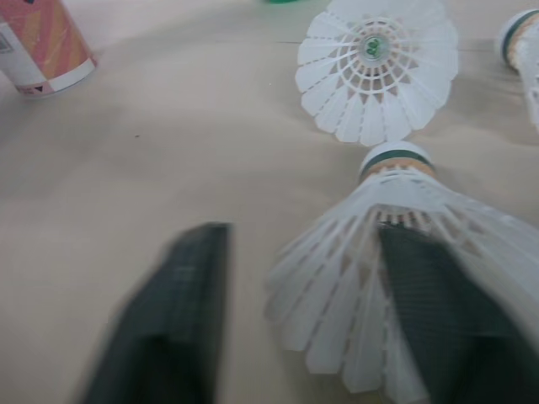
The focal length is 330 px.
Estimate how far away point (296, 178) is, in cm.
13.5
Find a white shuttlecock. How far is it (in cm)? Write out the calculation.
Pixel: (379, 59)
Edges: (297, 72), (456, 72)
Apparent size = 456 - 297 = 159 px
Real size ≈ 7.1 cm
Depth = focal length × real size / apparent size = 330 × 7.1 / 159 = 14.7 cm
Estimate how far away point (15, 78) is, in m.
0.24
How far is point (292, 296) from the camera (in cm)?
9.9
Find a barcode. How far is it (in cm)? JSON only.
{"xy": [6, 48], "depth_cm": 22.1}
